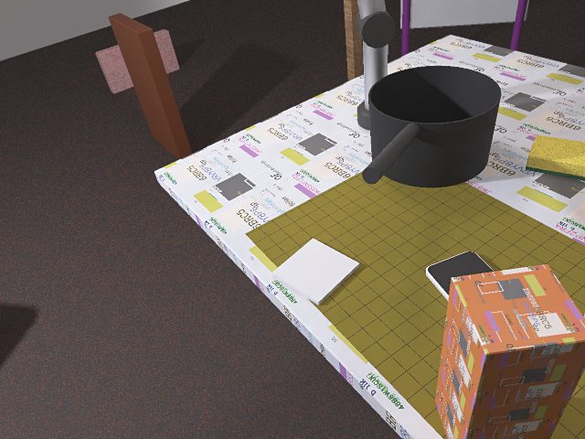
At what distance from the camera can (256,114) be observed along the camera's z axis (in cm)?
256.0

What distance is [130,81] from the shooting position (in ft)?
10.052

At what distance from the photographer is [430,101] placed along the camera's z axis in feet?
2.758

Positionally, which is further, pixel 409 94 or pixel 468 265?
pixel 409 94

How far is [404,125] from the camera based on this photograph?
67.7 centimetres

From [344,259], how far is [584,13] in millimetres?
3334

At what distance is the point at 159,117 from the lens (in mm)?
2211

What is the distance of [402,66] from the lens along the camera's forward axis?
1.087 m

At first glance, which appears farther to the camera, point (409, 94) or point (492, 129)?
point (409, 94)

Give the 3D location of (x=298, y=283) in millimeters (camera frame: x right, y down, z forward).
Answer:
(8, 83, 610)

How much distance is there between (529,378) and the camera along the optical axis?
12.70 inches

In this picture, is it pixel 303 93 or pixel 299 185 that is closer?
pixel 299 185

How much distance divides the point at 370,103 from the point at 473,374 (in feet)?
1.608

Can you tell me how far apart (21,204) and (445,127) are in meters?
2.135

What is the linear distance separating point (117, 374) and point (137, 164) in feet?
3.977

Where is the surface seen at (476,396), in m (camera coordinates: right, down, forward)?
(0.132, 0.127, 0.334)

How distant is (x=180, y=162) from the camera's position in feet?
2.925
